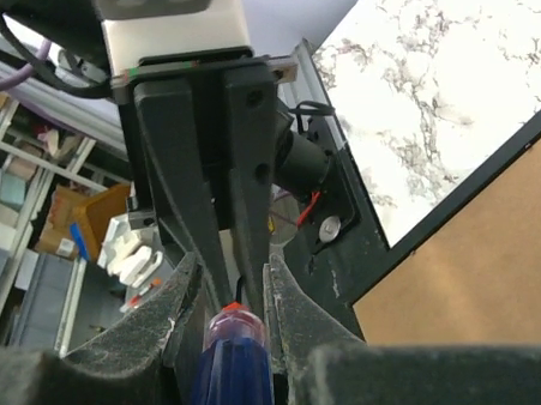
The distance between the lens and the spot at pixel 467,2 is 46.3 centimetres.
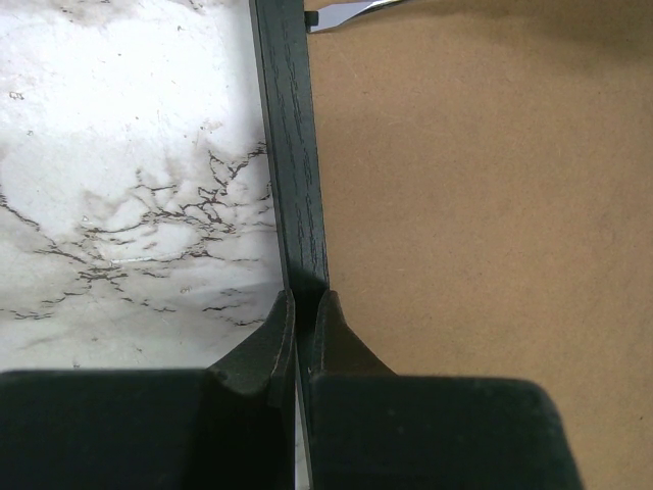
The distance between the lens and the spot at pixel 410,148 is 15.1 centimetres.
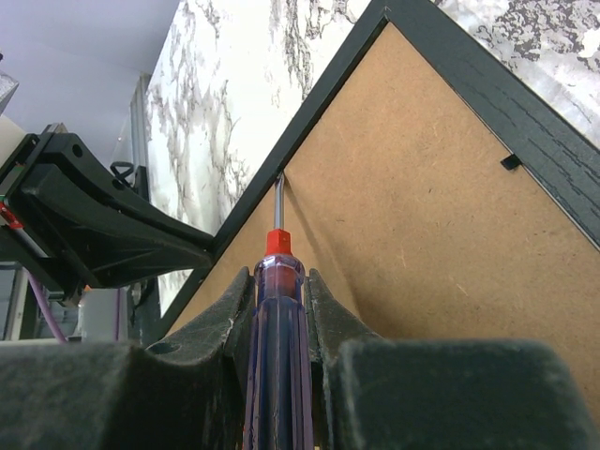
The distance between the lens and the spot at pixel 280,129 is 24.8 centimetres.
